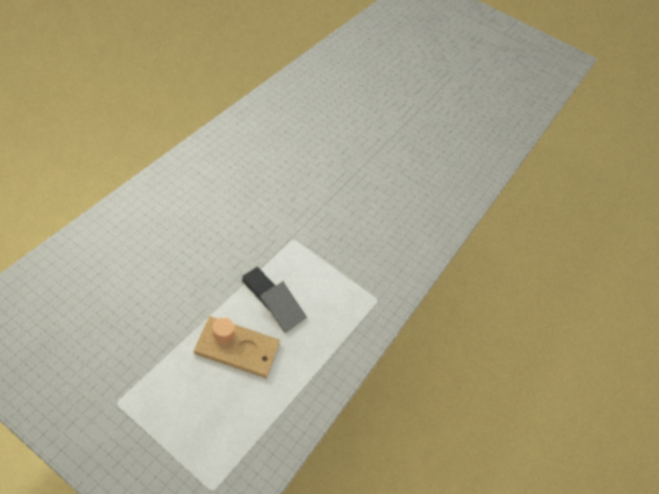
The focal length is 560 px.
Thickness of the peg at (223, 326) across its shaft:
4.0 centimetres
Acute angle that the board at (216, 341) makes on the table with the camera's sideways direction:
15°
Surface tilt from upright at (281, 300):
67°
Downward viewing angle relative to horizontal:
52°
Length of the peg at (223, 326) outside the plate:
3.0 centimetres
